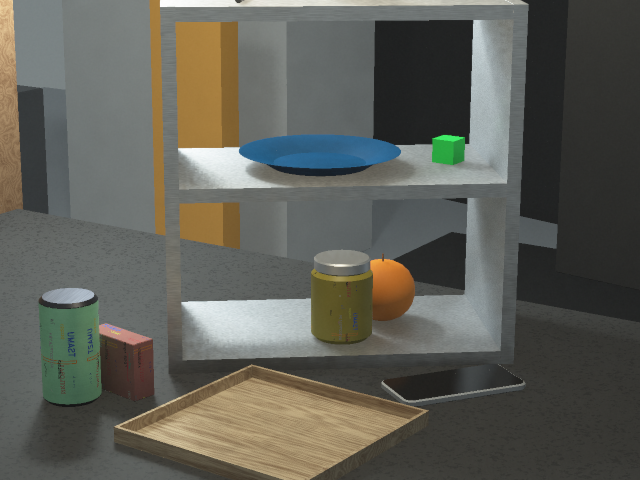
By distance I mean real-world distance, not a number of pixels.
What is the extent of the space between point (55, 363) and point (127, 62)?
10.131ft

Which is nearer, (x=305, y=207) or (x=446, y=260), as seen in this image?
(x=446, y=260)

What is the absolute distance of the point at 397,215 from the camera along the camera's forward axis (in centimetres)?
535.5

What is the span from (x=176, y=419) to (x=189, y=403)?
0.130 feet

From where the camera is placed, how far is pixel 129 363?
5.561 feet

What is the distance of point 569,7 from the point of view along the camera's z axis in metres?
1.77

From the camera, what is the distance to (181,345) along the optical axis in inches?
70.09

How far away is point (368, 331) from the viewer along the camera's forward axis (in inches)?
72.90

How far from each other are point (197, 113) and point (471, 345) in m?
1.94

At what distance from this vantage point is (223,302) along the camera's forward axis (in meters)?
2.00

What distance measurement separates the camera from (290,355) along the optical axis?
1.80 meters

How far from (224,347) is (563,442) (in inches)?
17.74

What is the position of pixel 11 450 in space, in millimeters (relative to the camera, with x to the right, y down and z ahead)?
(-322, 220, 1569)

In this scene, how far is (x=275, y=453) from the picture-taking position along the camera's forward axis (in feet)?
5.11

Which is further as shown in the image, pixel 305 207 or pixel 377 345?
pixel 305 207

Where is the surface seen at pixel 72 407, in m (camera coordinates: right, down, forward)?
(-0.278, 0.188, 1.685)

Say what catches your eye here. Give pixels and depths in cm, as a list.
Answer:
- can (70,347): 166.3 cm
- plate (319,153): 190.4 cm
